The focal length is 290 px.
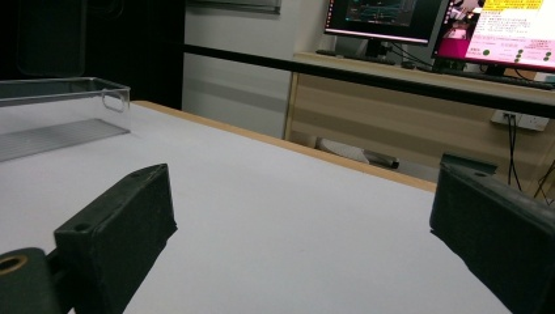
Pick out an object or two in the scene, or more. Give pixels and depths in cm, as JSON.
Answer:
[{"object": "wooden desk", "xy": [406, 123], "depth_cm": 135.3}]

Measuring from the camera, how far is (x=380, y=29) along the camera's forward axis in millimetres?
1625

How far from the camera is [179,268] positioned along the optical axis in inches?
8.57

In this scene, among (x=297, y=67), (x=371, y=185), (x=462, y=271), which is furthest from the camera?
(x=297, y=67)

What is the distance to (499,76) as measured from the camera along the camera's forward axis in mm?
1457

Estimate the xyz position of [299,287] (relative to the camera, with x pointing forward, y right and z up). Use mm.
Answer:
(216, 17, -99)

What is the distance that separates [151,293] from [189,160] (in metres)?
0.228

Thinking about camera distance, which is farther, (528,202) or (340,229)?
(340,229)

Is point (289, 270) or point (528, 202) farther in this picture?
point (289, 270)

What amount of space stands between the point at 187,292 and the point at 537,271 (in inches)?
7.69

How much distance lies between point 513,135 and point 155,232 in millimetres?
1482

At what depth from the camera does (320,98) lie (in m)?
1.512

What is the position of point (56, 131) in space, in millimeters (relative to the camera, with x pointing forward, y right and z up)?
(371, -289, 33)

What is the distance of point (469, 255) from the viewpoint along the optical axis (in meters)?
0.077

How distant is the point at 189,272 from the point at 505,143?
1.430 meters

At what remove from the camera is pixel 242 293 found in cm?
20.4

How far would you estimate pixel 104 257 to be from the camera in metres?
0.060

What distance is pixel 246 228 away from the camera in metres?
0.274
